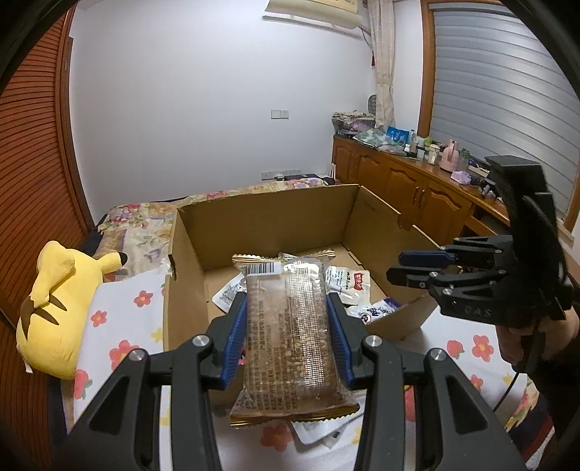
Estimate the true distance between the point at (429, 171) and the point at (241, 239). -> 139.0 cm
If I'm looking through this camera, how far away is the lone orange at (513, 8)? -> I can't see the lone orange here.
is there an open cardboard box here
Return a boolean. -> true
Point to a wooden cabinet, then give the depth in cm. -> (414, 194), 134.1 cm
